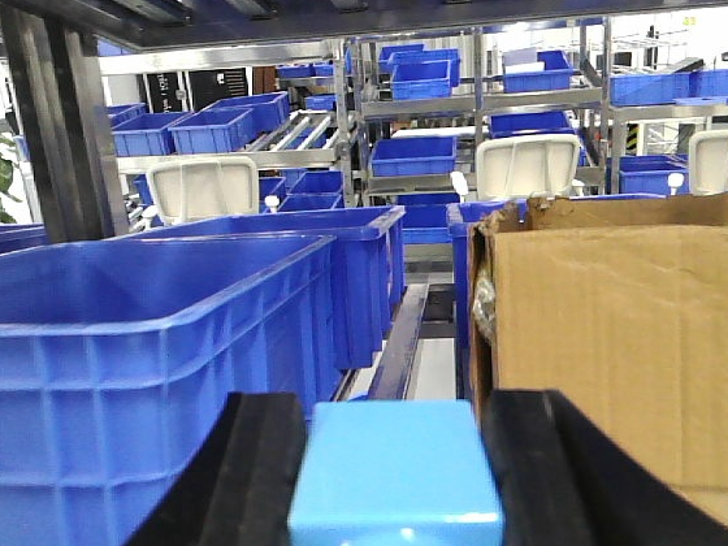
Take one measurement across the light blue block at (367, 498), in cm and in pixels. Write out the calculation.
True span: about 2.7 cm
Endpoints: (294, 498), (497, 498)
Span in pixels = 497 - 294 = 203 px
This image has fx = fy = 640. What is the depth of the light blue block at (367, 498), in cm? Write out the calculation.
Depth = focal length * true span / span in pixels = 640 * 2.7 / 203 = 8.5 cm
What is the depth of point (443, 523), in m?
0.083
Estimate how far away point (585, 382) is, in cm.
39.5
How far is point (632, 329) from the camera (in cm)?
38.5
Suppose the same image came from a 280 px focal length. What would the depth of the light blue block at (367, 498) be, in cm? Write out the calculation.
Depth = focal length * true span / span in pixels = 280 * 2.7 / 203 = 3.7 cm
